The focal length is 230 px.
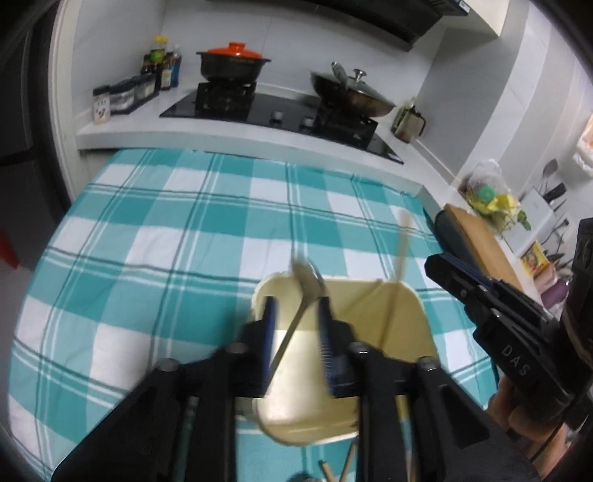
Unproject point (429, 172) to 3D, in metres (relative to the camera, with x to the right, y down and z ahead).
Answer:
(0.503, -0.272, 0.714)

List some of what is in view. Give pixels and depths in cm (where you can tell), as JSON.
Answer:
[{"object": "wok", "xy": [352, 93], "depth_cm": 54.5}, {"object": "metal spoon", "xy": [306, 286]}, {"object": "cream container", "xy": [411, 297], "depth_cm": 19.9}, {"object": "teal checked cloth", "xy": [167, 260], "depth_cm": 28.4}, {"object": "orange-lidded pot", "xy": [232, 63], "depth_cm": 49.3}, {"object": "chopstick", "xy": [402, 241]}]

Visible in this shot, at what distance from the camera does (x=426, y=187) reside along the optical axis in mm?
588

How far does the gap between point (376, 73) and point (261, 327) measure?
3.771 ft

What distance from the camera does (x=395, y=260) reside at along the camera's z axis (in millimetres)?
414

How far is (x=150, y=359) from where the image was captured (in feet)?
0.64

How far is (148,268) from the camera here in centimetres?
26.6

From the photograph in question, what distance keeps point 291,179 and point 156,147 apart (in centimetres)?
34.1

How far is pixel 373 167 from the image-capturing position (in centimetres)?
55.4

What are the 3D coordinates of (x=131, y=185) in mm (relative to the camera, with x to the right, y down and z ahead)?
(-319, -118, 354)

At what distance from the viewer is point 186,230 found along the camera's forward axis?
0.33m

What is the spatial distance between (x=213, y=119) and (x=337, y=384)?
622 mm

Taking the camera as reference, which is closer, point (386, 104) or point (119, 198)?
point (119, 198)

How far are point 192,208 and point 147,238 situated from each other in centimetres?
9.6

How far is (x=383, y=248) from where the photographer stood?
42.5cm

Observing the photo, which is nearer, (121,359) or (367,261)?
(121,359)

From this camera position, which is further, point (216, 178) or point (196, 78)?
point (196, 78)

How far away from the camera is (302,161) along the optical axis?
1.726ft
